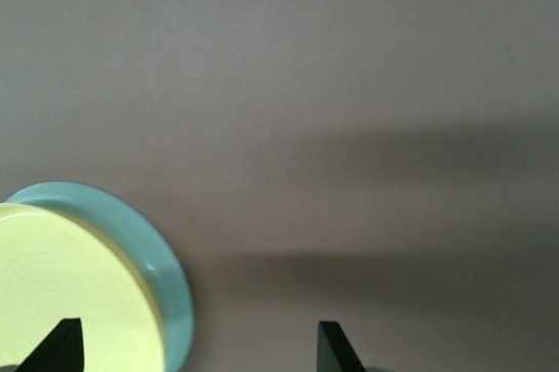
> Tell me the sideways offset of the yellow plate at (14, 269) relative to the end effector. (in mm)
left by 144 mm
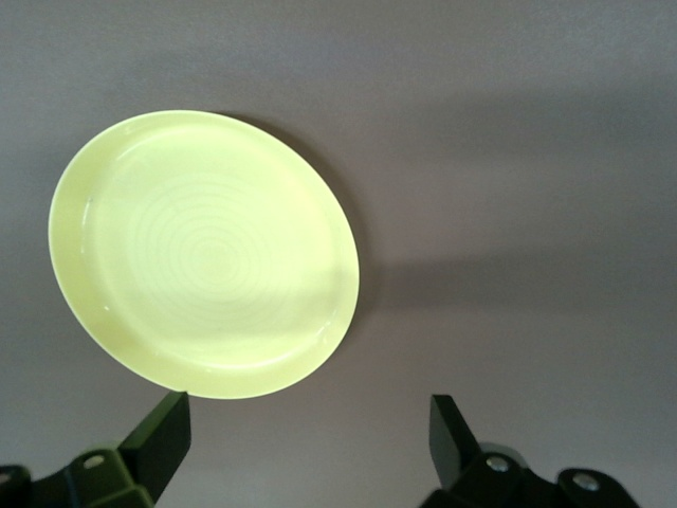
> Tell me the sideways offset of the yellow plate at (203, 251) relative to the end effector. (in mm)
left by 73 mm
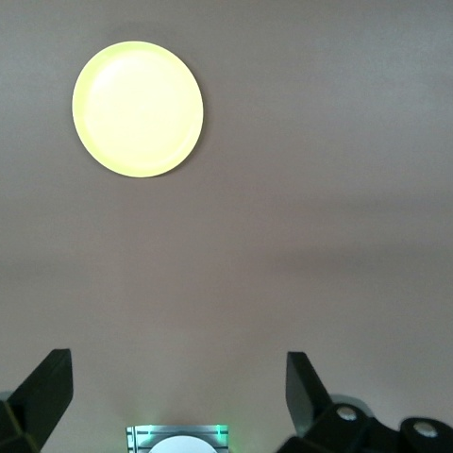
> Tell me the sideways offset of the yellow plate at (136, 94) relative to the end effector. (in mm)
left by 87 mm
